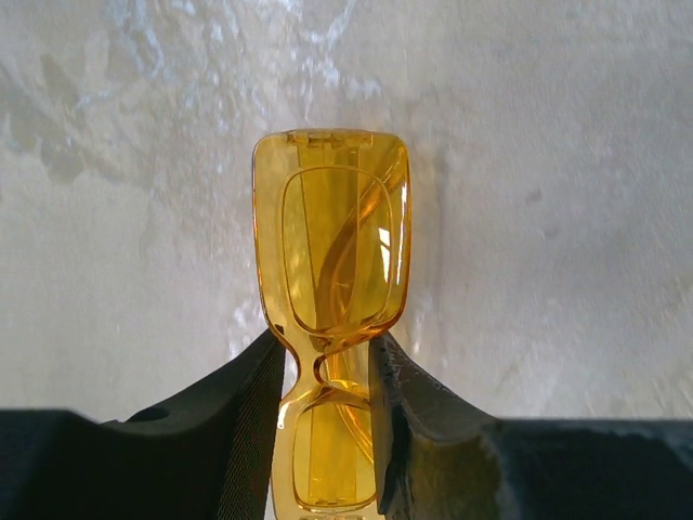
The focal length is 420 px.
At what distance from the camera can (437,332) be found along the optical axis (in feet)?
0.554

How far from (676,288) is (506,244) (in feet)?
0.206

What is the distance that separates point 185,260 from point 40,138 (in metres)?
0.076

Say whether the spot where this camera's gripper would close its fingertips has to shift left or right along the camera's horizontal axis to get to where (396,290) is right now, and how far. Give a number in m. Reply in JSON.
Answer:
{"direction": "right", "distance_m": 0.023}

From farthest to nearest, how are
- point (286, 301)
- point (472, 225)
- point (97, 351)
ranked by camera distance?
point (97, 351) > point (472, 225) > point (286, 301)

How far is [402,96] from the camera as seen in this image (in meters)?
0.145

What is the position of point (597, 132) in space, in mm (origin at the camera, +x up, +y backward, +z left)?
(44, -140, -82)

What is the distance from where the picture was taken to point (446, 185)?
0.498ft

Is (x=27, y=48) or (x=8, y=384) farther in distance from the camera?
(x=8, y=384)

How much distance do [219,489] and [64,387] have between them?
0.195 meters

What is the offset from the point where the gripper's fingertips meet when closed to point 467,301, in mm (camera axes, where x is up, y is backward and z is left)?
(10, -15, -53)

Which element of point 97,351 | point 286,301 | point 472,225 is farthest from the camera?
point 97,351

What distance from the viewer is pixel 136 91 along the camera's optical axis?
6.23 inches

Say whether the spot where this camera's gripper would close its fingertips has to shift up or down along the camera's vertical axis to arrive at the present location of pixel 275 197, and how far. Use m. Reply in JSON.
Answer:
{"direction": "up", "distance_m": 0.044}

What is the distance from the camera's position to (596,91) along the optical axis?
136mm

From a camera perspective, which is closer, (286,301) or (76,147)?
(286,301)

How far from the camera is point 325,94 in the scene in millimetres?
149

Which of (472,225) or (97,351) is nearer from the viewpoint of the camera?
(472,225)

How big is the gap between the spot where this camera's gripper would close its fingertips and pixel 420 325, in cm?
4.2

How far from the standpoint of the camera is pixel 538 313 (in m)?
0.161

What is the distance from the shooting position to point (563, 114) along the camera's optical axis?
0.139 m

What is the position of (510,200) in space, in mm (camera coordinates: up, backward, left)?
(22, -150, -57)

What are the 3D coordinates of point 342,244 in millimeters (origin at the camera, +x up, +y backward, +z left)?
(6, -129, 3)

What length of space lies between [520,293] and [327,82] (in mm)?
105

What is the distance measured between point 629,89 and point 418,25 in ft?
0.235

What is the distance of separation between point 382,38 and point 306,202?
0.064m

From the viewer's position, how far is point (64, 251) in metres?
0.184
